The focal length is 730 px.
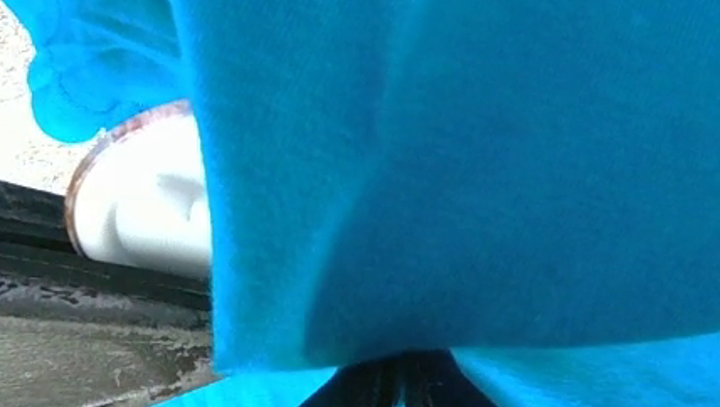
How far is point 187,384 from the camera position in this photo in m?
0.109

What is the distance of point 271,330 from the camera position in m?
0.109

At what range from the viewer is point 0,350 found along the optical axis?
9.7 cm

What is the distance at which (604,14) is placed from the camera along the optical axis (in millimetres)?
127

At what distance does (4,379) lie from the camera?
10.2 centimetres

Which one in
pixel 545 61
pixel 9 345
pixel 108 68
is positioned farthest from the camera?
pixel 108 68

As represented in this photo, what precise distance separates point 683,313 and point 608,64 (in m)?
0.053

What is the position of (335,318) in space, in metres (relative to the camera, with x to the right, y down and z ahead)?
(-0.004, 0.018, 0.116)

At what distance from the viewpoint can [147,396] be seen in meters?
0.110

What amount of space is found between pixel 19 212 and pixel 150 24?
0.085m

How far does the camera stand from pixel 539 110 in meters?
0.132

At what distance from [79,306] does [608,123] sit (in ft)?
0.309

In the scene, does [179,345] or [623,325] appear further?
[623,325]

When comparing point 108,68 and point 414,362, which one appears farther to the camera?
point 108,68

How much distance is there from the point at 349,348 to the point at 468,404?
1.14 inches

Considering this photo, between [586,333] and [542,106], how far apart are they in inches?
1.84

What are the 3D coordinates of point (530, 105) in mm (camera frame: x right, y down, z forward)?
(31, -18, 132)

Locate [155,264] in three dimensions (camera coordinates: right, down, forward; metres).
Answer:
(-0.028, 0.009, 0.102)

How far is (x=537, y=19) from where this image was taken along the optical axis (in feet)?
0.422

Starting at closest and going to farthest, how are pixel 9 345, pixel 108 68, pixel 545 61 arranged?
pixel 9 345 < pixel 545 61 < pixel 108 68

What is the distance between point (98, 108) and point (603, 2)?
12.3 cm

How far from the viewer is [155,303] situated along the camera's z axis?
0.099 m
